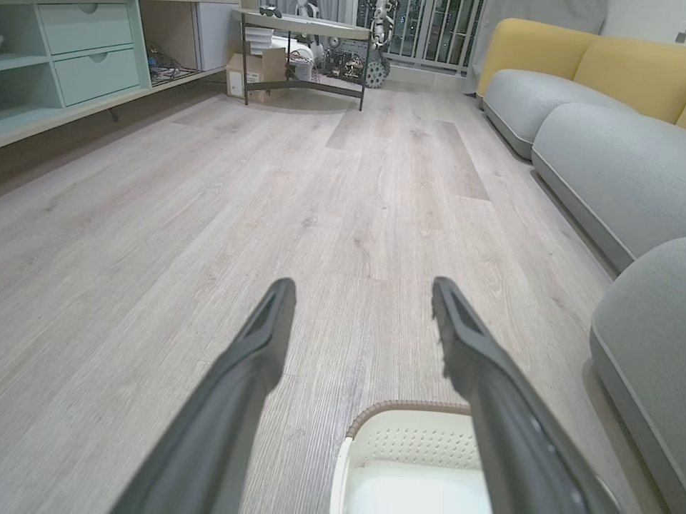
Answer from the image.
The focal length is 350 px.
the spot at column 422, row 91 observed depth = 323.9 cm
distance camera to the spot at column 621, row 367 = 56.1 cm
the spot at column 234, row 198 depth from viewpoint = 118.4 cm
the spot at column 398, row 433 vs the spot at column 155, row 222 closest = The spot at column 398, row 433
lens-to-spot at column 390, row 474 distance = 47.2 cm
